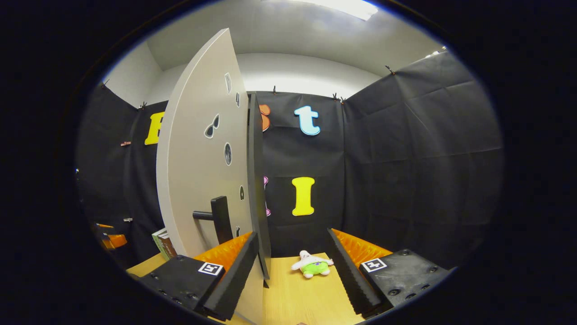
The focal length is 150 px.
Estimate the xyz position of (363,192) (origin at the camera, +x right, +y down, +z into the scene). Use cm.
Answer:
(46.7, 19.0, 81.1)

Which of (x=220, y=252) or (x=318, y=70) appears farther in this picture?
(x=318, y=70)

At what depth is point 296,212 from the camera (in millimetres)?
939

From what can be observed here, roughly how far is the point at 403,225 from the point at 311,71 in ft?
5.36

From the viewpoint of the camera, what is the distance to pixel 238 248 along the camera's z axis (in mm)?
102

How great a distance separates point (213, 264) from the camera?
6.6cm

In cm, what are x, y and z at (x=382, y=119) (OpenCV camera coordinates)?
(52.6, -29.9, 65.8)

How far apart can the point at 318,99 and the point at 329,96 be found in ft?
0.62

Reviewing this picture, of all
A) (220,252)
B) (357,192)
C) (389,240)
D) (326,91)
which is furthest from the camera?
(326,91)

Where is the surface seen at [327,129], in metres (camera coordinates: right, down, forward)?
(0.285, -0.310, 1.035)

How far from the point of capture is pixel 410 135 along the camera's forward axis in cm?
48.3

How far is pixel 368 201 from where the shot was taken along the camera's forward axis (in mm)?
763

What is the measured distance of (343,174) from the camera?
3.363 feet

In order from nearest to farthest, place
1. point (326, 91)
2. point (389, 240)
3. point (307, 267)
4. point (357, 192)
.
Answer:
point (307, 267) < point (389, 240) < point (357, 192) < point (326, 91)

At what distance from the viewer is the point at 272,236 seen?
88.1 cm

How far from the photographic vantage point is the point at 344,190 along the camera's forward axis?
1.01 m

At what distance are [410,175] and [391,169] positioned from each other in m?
0.13

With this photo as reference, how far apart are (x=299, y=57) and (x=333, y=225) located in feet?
6.35

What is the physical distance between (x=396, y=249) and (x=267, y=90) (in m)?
1.49

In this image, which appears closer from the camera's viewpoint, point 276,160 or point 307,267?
point 307,267

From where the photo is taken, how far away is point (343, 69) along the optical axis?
1.30 metres

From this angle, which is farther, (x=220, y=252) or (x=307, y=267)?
(x=307, y=267)

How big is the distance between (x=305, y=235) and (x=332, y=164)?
0.63m
